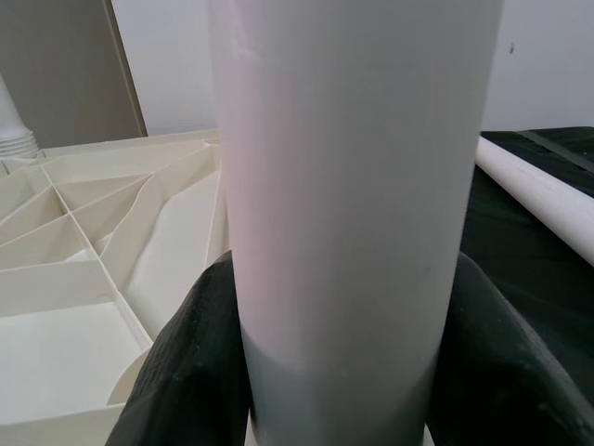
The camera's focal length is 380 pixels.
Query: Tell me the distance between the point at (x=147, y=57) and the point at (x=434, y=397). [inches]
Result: 21.1 in.
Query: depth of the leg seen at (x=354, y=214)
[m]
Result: 0.051 m.
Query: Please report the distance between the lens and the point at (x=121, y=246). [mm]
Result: 303 mm.
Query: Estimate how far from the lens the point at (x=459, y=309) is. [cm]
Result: 6.1 cm.
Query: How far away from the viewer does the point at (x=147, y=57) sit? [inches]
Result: 19.2 in.
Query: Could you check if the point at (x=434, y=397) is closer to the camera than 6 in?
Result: Yep.
